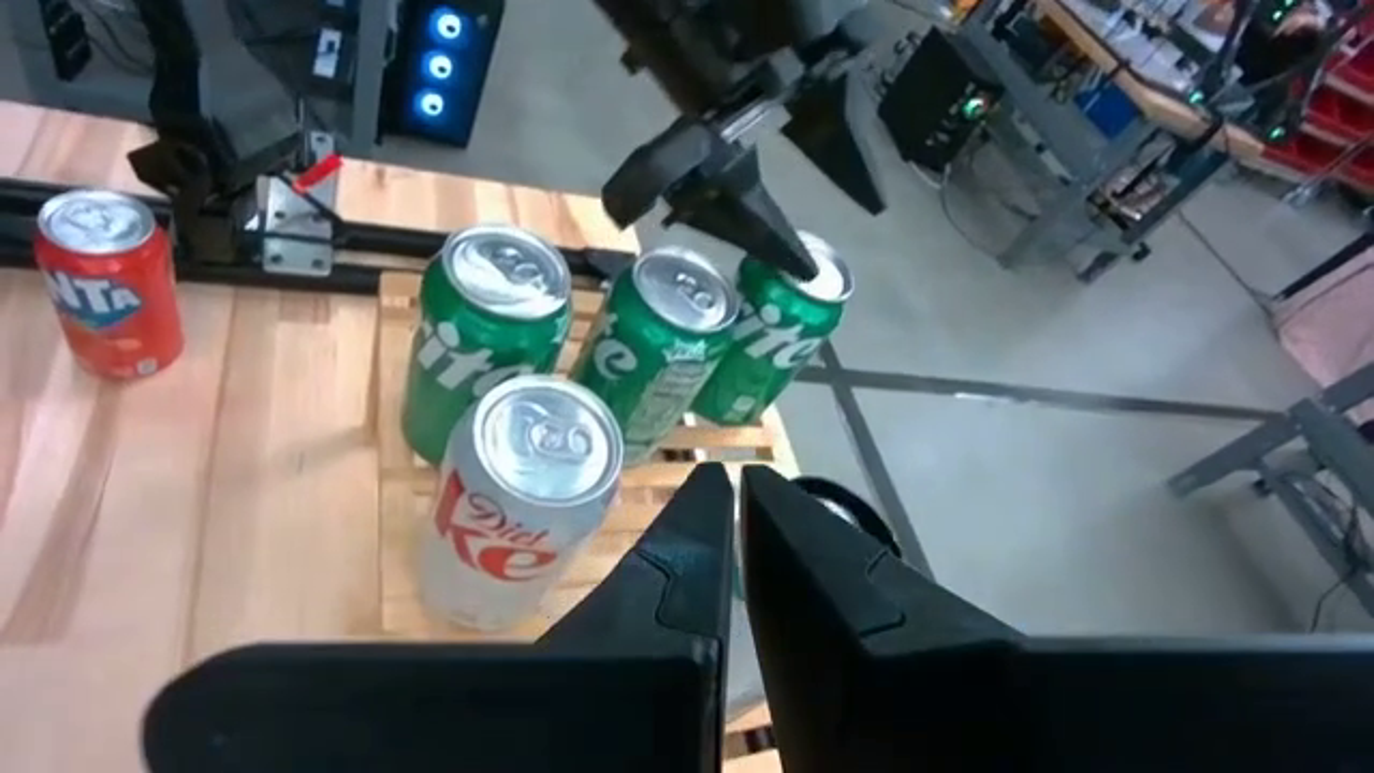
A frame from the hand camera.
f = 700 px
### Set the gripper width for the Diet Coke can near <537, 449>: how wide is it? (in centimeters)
5.7

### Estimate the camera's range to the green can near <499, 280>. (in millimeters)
281

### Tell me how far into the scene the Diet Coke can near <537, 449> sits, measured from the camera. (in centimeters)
24.3

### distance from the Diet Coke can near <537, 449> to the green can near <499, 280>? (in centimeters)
7.9

